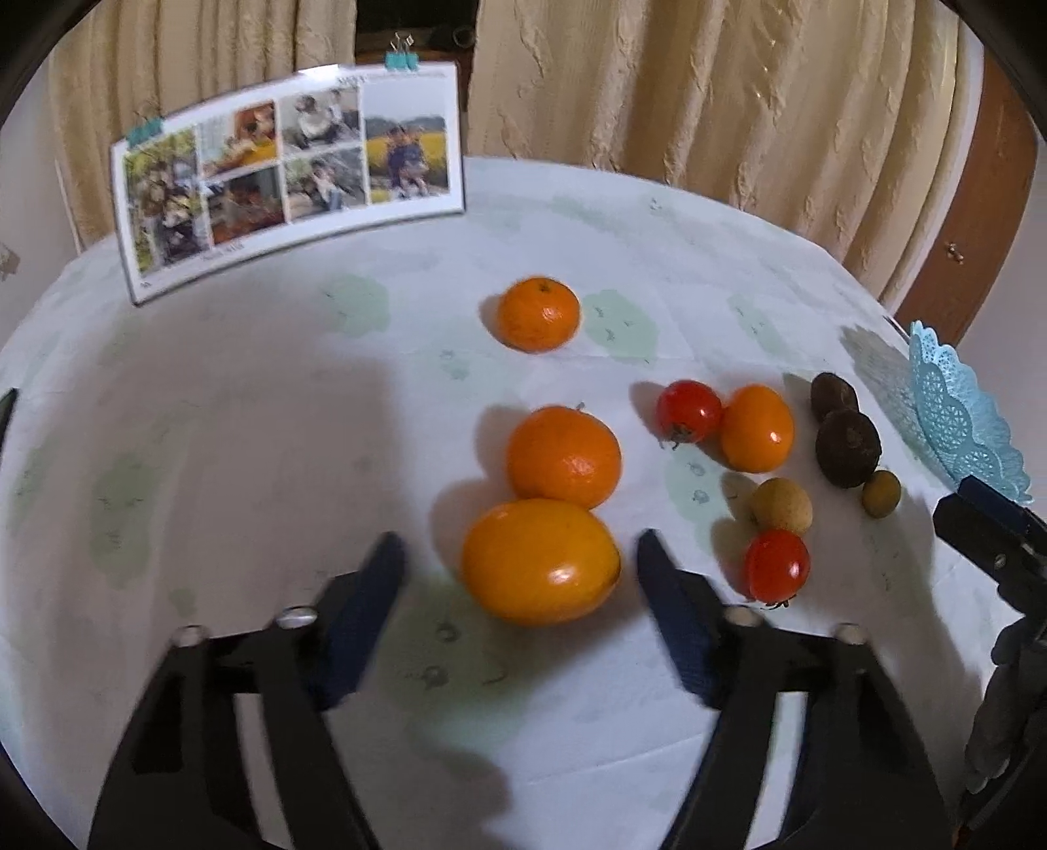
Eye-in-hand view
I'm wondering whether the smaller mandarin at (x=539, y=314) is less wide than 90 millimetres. yes
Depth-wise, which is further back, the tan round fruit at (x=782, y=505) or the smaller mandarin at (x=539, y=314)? smaller mandarin
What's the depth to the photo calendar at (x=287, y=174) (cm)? 21.7
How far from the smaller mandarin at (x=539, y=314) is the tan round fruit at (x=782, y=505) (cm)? 13.3
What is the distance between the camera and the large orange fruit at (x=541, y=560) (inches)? 3.8
